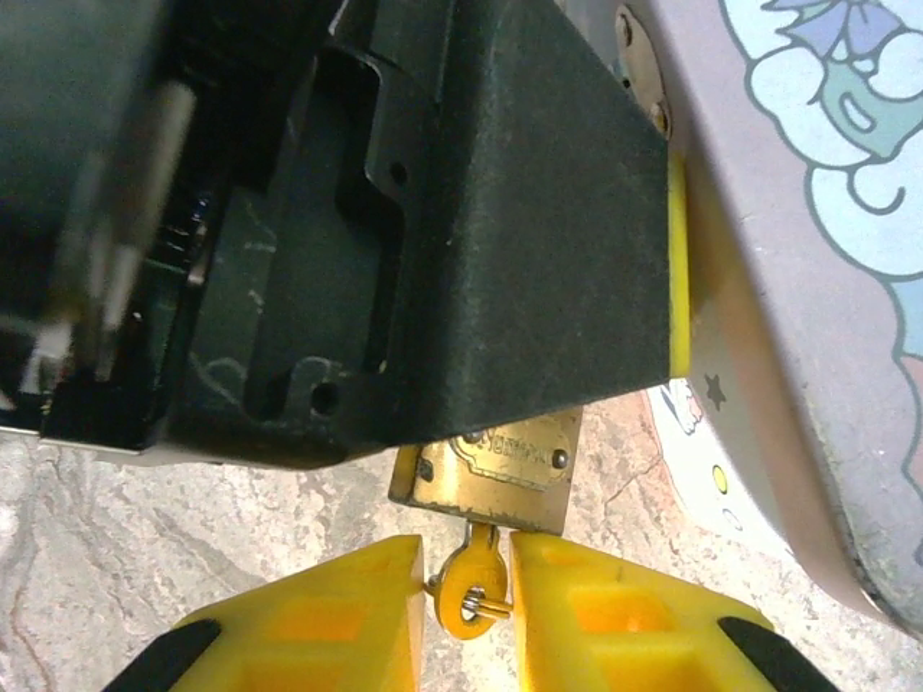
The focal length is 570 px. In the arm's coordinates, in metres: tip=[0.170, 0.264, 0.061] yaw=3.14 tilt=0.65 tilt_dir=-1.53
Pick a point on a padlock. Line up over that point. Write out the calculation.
Padlock: at (498, 469)
Where the gripper would land: (469, 559)
Gap right in the image ≈ 0.005 m
Gap up in the image ≈ 0.015 m
Image right, in the arm's axes = (cos(yaw), sin(yaw)) = (cos(3.14), sin(3.14)) = (-1.000, 0.002)
Image up, in the arm's axes = (-sin(yaw), cos(yaw)) = (-0.002, -1.000)
Move = gap right · image right + gap up · image up = 0.005 · (-1.000, 0.002) + 0.015 · (-0.002, -1.000) = (-0.005, -0.015) m
Target = tip + move = (0.170, 0.264) + (-0.005, -0.015) = (0.165, 0.249) m
Length of the move = √((-0.005)² + (-0.015)²) = 0.016 m
Lined up to begin with (within 0.02 m)? 0.016 < 0.02, so yes
